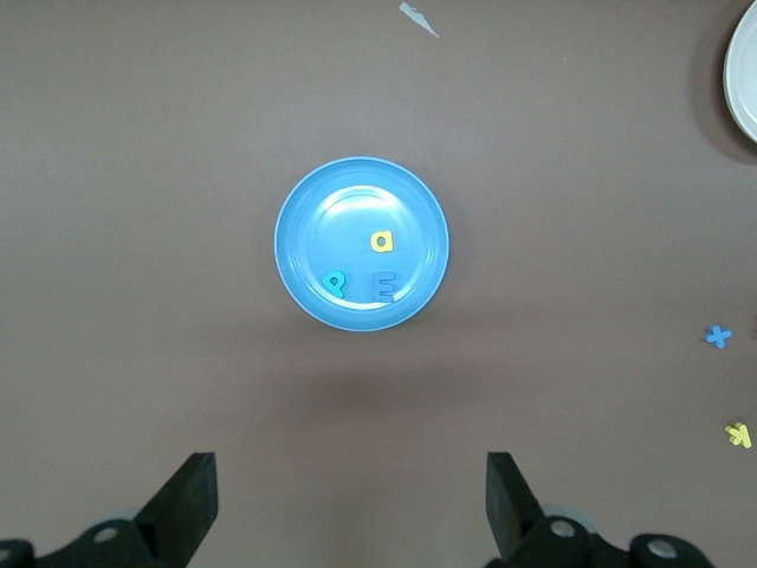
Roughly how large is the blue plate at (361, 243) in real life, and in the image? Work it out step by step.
Actual size ≈ 19.7 cm
Edge pixels: (361, 157), (361, 330)
Size in the image = 330 - 157 = 173 px
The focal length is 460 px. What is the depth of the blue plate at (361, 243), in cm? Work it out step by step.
Distance from the camera = focal length × actual size / size in the image = 460 × 19.7 / 173 = 52.4 cm
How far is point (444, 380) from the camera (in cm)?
56.8
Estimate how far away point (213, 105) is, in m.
0.521
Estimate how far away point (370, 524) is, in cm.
59.5
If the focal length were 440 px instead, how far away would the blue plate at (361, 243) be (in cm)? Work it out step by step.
Distance from the camera = focal length × actual size / size in the image = 440 × 19.7 / 173 = 50.1 cm
